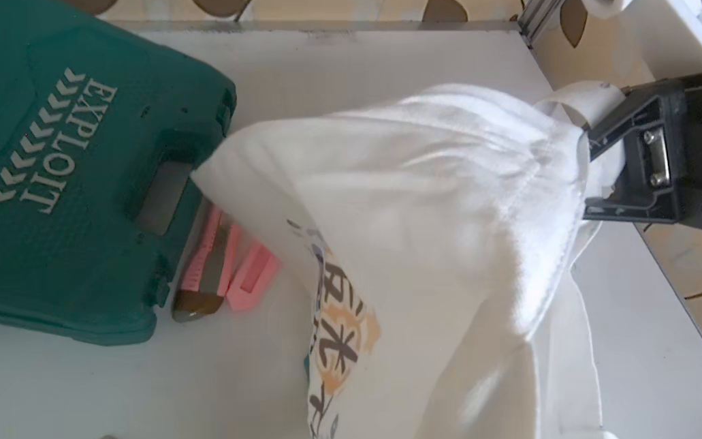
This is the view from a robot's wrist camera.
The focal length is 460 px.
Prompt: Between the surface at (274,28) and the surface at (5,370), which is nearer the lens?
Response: the surface at (5,370)

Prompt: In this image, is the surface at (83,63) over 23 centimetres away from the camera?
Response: yes

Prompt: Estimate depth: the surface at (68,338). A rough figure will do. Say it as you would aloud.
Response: thirty-eight centimetres

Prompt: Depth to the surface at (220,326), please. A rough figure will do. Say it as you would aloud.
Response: forty-one centimetres

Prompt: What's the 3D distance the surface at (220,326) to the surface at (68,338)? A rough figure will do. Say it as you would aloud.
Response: ten centimetres

